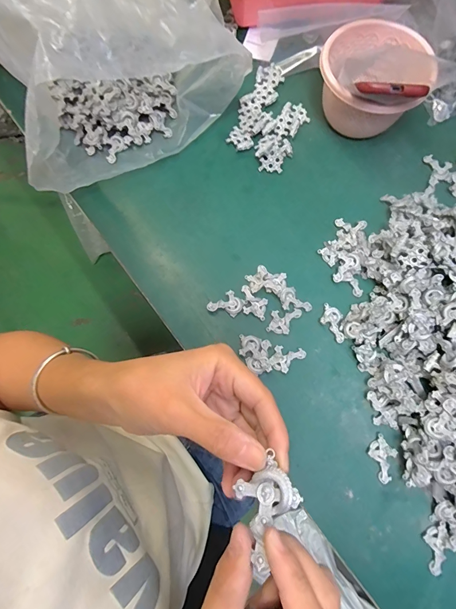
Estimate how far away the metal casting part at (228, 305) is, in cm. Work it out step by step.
Edge pixels: (206, 308), (246, 303)
Physical span ≈ 5.2 cm
Apparent span = √((246 − 206)² + (308 − 303)²) = 40 px
Focal length ≈ 330 px
Depth = focal length × physical span / apparent span = 330 × 5.2 / 40 = 42.9 cm
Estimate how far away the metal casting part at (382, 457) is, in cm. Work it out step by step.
Edge pixels: (373, 440), (391, 481)
Physical span ≈ 5.1 cm
Apparent span = √((391 − 373)² + (481 − 440)²) = 45 px
Depth = focal length × physical span / apparent span = 330 × 5.1 / 45 = 37.4 cm
